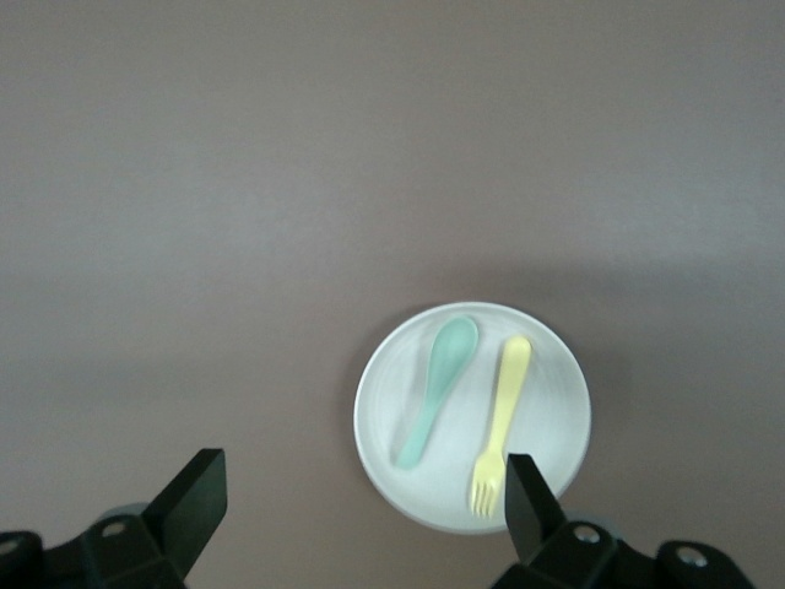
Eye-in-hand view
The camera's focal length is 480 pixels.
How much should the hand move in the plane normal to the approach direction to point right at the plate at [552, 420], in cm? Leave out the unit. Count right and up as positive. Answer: +14.8, -6.6
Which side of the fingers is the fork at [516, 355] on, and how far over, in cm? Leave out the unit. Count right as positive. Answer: +11.4
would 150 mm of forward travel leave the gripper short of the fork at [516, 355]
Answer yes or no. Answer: yes
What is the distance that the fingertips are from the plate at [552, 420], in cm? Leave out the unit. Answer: 29.7
